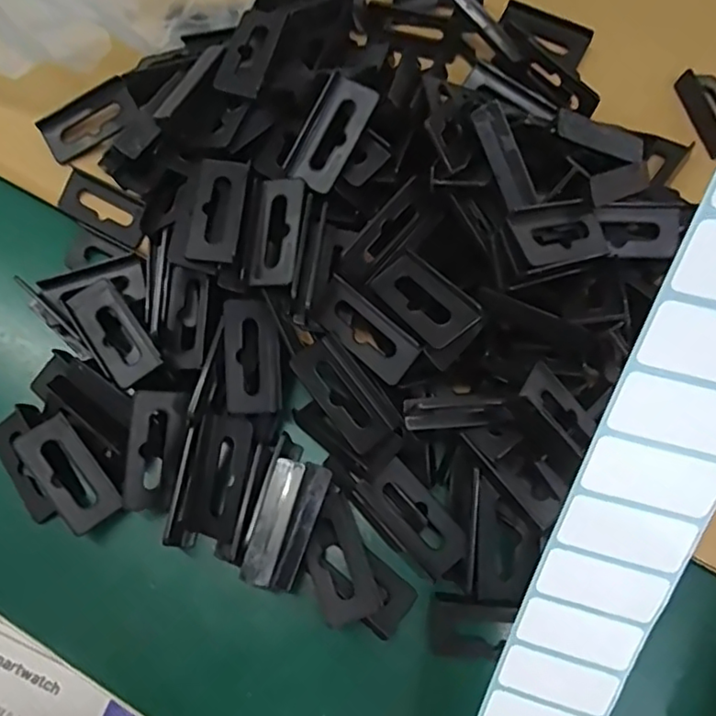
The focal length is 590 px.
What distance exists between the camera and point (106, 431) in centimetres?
24.1

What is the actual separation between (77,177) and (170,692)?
23.0cm

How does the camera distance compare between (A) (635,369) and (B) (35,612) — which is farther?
(B) (35,612)

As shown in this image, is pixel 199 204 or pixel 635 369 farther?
pixel 199 204

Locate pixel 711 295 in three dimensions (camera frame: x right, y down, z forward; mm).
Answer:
(71, -13, 119)

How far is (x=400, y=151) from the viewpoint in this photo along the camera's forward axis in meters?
0.249

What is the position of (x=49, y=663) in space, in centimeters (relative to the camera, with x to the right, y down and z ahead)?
(-17.6, 17.4, 33.9)

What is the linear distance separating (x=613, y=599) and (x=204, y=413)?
0.159 meters

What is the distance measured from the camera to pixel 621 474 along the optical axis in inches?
5.51

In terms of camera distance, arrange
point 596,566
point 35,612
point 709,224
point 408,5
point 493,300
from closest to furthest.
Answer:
point 709,224
point 596,566
point 493,300
point 35,612
point 408,5

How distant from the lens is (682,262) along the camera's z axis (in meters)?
0.117

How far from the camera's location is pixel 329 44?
28.7cm

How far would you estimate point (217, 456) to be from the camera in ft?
0.779

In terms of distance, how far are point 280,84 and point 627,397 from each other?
0.212m

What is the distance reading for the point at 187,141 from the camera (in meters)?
0.259

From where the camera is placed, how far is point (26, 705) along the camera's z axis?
0.331 meters

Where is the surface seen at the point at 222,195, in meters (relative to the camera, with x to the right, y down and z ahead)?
(-0.057, -0.069, 0.251)

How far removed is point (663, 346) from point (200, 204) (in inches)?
7.45

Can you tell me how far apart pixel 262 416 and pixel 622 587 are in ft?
0.484

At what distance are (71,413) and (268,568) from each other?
0.110 meters

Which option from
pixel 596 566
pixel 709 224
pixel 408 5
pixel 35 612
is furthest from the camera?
pixel 408 5

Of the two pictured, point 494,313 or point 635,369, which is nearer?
point 635,369

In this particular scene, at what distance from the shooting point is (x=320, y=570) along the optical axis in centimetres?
22.8
